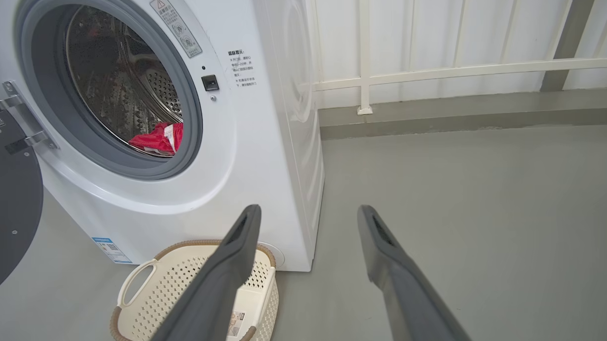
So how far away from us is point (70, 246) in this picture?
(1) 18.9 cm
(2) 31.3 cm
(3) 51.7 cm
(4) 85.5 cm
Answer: (4) 85.5 cm
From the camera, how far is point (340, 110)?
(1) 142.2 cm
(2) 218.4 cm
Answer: (1) 142.2 cm
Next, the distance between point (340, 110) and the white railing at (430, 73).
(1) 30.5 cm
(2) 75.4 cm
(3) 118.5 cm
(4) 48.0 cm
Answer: (4) 48.0 cm
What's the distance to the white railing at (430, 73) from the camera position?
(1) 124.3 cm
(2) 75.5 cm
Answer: (1) 124.3 cm
